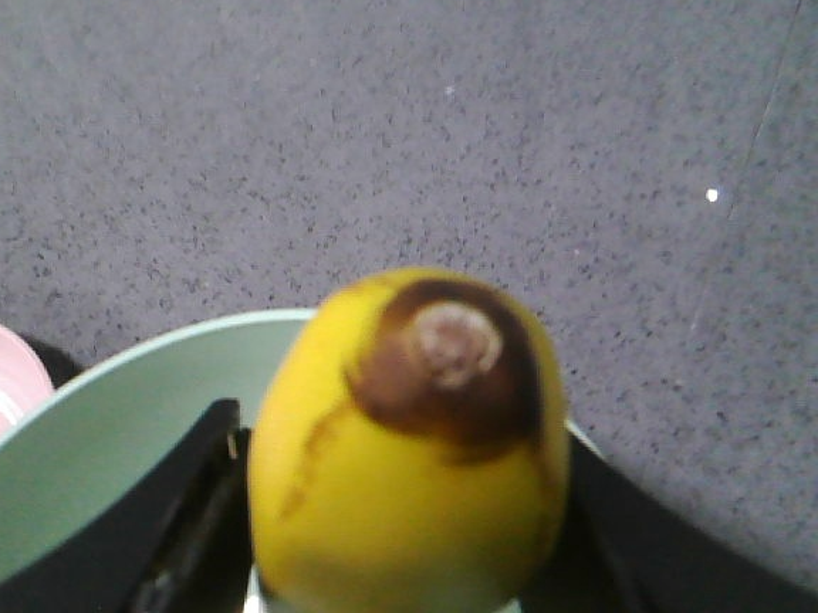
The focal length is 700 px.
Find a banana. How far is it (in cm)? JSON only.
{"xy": [409, 477], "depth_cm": 6.7}
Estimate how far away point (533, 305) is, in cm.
30.5
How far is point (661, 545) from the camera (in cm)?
7.0
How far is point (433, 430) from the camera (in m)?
0.067
